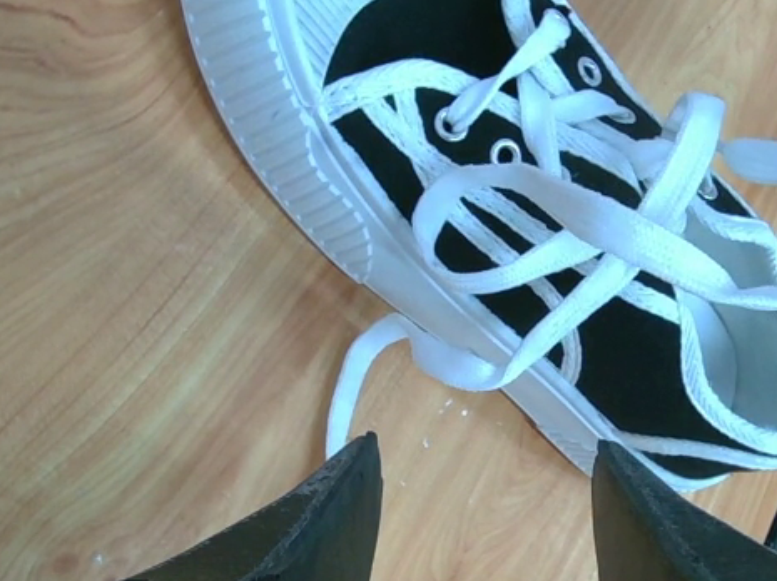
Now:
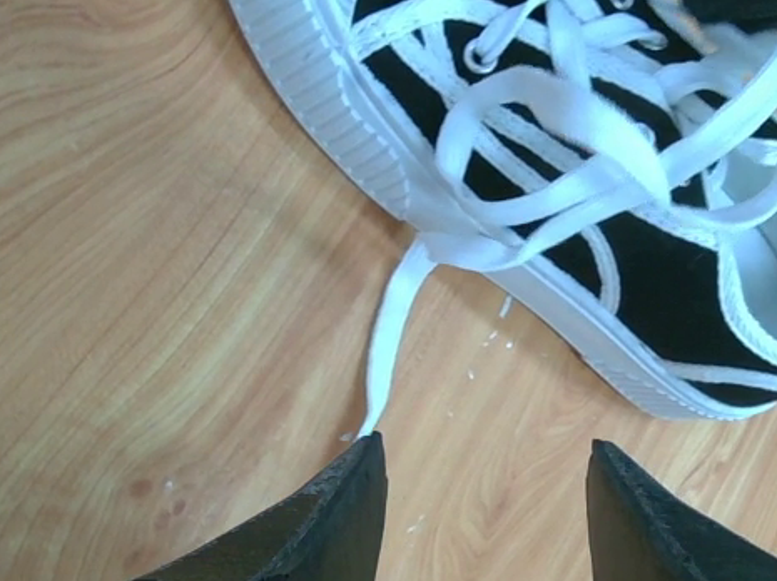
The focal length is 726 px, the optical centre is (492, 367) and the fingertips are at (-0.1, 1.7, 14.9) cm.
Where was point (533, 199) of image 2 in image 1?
[502, 270]
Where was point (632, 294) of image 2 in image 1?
[593, 365]
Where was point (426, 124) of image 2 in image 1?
[395, 189]
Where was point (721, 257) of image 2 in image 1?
[683, 331]
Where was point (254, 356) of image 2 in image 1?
[201, 419]
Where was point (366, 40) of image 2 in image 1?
[337, 103]
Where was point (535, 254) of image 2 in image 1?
[499, 324]
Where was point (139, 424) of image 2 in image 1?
[68, 493]
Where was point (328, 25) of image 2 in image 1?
[299, 86]
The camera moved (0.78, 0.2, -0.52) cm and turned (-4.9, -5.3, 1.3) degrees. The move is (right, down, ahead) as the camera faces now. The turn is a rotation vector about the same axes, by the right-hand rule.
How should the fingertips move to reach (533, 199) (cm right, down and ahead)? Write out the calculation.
Same point in image 1: (502, 270)
Lens distortion: small
With the camera's turn undone = (502, 270) rotated by (4.9, 5.3, -1.3) degrees = (567, 204)
Shift in x = 567 - 533 = 34 px
Pixels from centre = 567 - 492 = 75 px
Depth = (focal length * move right - pixels from centre * move ahead) / shift = (726 * 0.78 - 75 * (-0.52)) / 34 = (566.28 - (-39)) / 34 = 605.28 / 34 = 17.8 cm
Right of the camera = (x - centre x) * depth / focal length = (533 - 492) * 17.8 / 726 = 1.0 cm
Down from the camera = (y - centre y) * depth / focal length = (199 - 367) * 17.8 / 726 = -4.1 cm
Offset = (right, down, depth) - fingertips = (1.0, -4.1, 17.8) - (-0.1, 1.7, 14.9) = (1.1, -5.8, 2.9) cm
Between the fingers? no
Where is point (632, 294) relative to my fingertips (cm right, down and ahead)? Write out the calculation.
Same point in image 1: (593, 365)
Lens distortion: small
With the camera's turn undone = (593, 365) rotated by (4.9, 5.3, -1.3) degrees = (662, 299)
Shift in x = 662 - 632 = 30 px
Pixels from centre = 662 - 492 = 170 px
Depth = (focal length * move right - pixels from centre * move ahead) / shift = (726 * 0.78 - 170 * (-0.52)) / 30 = (566.28 - (-88.4)) / 30 = 654.68 / 30 = 21.8 cm
Right of the camera = (x - centre x) * depth / focal length = (632 - 492) * 21.8 / 726 = 4.2 cm
Down from the camera = (y - centre y) * depth / focal length = (294 - 367) * 21.8 / 726 = -2.2 cm
Offset = (right, down, depth) - fingertips = (4.2, -2.2, 21.8) - (-0.1, 1.7, 14.9) = (4.3, -3.9, 6.9) cm
Between the fingers? no
